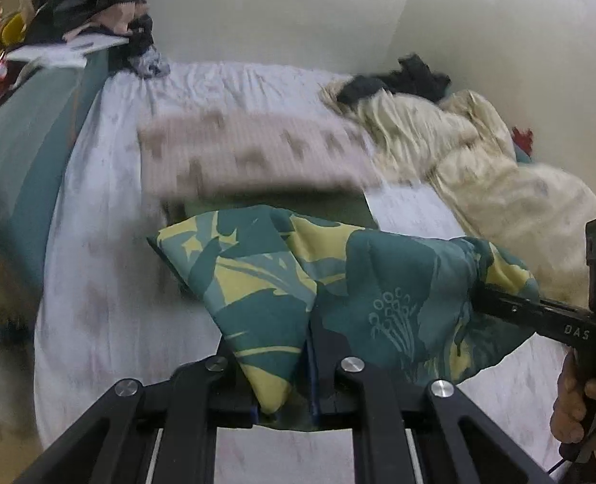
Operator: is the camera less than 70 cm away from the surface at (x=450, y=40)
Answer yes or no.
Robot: no
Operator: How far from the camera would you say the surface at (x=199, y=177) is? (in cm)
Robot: 31.9
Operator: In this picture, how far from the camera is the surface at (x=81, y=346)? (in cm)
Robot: 28.1
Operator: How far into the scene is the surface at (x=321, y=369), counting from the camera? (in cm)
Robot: 8.0
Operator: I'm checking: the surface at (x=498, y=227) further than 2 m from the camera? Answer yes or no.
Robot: no
